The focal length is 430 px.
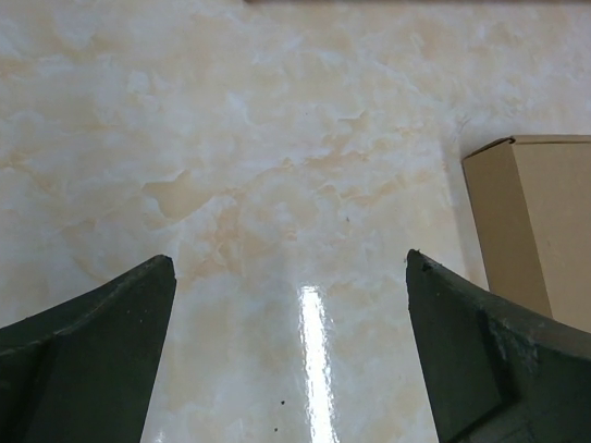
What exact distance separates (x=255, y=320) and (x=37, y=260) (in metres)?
0.130

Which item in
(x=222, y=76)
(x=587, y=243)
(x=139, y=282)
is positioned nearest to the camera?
(x=139, y=282)

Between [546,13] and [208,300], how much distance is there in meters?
0.450

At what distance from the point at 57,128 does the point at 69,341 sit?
8.28 inches

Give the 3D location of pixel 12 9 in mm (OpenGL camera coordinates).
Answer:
(-174, 131, -251)

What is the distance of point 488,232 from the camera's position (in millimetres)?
336

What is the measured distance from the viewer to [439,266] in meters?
0.127

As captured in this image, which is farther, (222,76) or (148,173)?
(222,76)

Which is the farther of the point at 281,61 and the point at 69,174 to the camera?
the point at 281,61

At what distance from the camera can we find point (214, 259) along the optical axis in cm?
26.7

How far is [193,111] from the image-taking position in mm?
280

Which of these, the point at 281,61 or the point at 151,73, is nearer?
the point at 151,73

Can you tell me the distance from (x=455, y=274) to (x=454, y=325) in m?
0.020

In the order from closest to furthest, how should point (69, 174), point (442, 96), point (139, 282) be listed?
1. point (139, 282)
2. point (69, 174)
3. point (442, 96)

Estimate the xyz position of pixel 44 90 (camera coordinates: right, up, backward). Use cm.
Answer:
(-15.2, 7.9, -24.9)

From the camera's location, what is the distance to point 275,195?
290 millimetres

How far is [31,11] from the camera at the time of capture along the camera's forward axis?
0.255 metres

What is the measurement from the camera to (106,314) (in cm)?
9.5

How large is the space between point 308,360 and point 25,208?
0.192m

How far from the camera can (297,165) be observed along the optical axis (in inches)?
11.83

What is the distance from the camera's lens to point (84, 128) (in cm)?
25.3

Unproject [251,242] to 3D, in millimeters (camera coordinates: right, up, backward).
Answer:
(-28, -13, -278)
